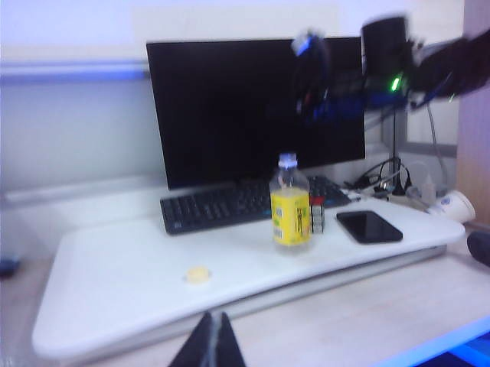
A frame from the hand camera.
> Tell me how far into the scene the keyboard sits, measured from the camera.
82.8 cm
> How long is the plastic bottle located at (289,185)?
15.7 cm
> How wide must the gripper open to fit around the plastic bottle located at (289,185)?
6.3 cm
